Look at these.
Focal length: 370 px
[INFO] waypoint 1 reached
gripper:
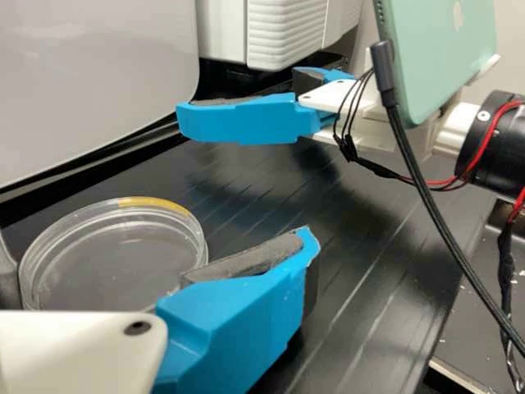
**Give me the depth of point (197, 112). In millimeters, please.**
Its depth is about 293 mm.

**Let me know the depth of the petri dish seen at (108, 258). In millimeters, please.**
I'd estimate 233 mm.

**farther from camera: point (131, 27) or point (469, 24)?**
Point (131, 27) is deeper.

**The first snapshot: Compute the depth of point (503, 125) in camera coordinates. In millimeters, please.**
That's 204 mm.

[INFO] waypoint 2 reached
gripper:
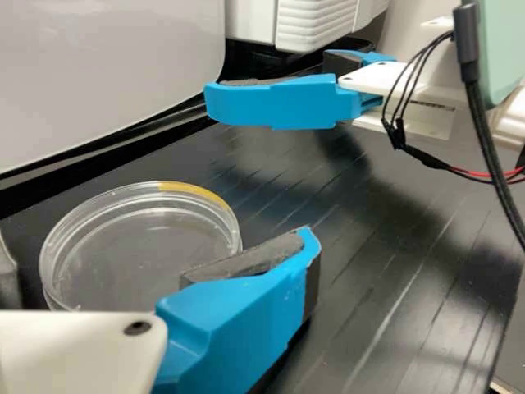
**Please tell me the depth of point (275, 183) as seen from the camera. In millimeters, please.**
That's 276 mm.

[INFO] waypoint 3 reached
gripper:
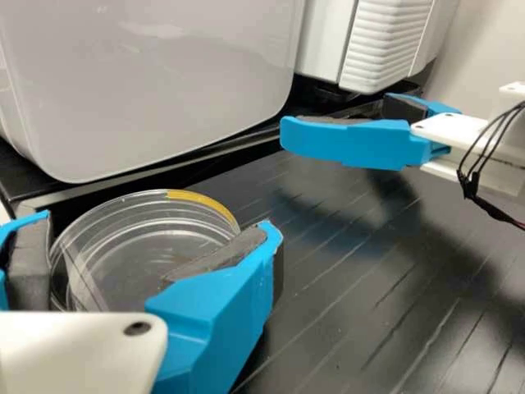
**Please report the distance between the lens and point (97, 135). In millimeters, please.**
264 mm or so.

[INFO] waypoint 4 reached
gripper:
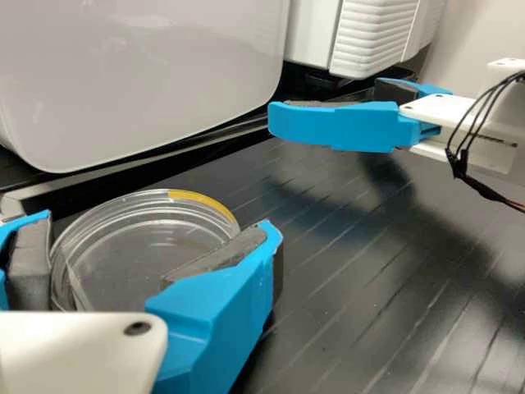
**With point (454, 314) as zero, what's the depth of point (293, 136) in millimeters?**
It's 92 mm deeper.

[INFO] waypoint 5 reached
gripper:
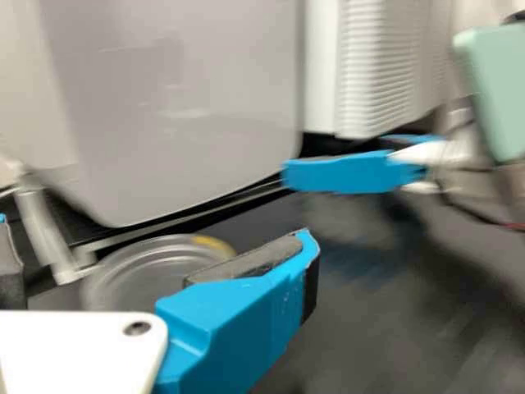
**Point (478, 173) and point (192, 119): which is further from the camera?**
I think point (192, 119).

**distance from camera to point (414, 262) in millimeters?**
293 mm or so.

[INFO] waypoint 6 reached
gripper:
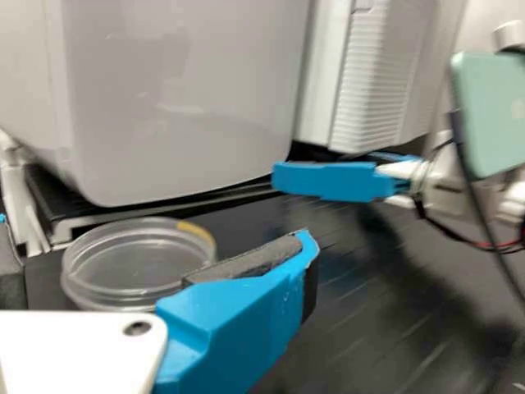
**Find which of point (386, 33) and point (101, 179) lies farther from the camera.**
It would be point (386, 33).

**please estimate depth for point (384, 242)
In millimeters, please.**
354 mm, roughly.

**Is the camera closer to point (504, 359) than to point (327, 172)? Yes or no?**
Yes

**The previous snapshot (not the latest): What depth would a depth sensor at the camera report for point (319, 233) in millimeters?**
Close to 340 mm.

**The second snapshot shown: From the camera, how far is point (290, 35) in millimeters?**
389 mm or so.

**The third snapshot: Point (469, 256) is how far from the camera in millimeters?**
It's 271 mm away.

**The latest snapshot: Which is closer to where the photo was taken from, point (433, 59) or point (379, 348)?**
That's point (379, 348).

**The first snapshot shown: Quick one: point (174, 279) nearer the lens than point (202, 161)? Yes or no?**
Yes

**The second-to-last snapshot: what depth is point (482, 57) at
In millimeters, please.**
Maybe 198 mm.

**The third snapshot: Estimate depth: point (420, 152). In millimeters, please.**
I'd say 275 mm.

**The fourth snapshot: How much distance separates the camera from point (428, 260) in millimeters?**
Looks like 242 mm.

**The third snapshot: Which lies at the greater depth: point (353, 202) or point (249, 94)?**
Point (249, 94), it's more distant.

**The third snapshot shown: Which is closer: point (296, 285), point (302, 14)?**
The nearer one is point (296, 285).

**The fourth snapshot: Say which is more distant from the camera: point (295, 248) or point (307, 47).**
Point (307, 47) sits farther back.

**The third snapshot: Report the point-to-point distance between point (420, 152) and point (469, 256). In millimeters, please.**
Estimated: 84 mm.

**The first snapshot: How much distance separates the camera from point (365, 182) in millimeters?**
316 mm or so.

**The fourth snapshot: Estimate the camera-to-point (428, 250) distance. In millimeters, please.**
It's about 251 mm away.

